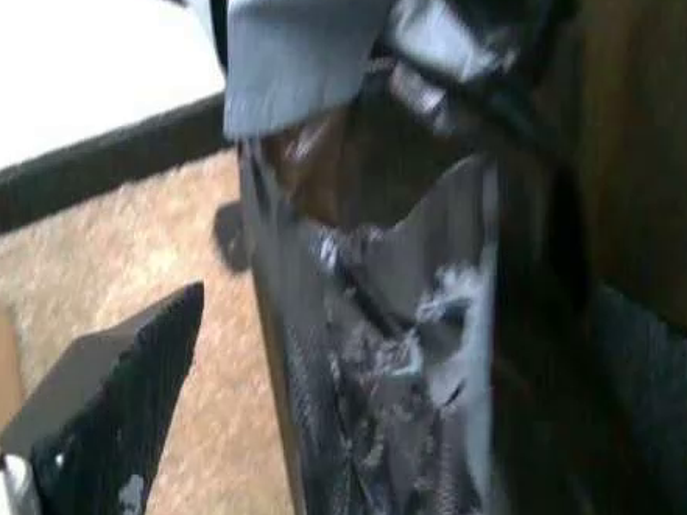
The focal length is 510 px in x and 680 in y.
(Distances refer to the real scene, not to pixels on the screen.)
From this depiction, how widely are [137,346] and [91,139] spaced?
0.407m

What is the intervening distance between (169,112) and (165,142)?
26 mm

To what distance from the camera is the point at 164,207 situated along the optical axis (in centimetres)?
48.3

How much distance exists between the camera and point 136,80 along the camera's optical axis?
1.425 feet

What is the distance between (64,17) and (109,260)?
0.501 ft

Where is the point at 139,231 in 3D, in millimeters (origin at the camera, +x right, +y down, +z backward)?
(-187, -18, -471)

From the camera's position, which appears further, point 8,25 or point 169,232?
point 169,232

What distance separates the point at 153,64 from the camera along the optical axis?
0.433 m

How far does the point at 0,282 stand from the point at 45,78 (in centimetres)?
14.3

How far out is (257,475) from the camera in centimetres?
37.9

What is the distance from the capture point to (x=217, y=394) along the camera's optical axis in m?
0.406

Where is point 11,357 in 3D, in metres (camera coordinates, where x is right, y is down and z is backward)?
(-0.261, 0.059, -0.399)

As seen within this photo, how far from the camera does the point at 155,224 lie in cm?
47.5

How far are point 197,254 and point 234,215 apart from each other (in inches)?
1.77

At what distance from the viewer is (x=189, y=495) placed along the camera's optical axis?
0.370 meters

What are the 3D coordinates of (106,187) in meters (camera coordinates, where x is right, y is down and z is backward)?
(-0.221, -0.049, -0.482)

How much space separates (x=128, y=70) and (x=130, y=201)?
3.87 inches

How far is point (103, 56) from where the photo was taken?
41.1cm

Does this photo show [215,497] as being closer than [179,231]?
Yes

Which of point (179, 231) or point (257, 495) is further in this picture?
point (179, 231)

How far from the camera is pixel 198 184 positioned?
1.631 feet
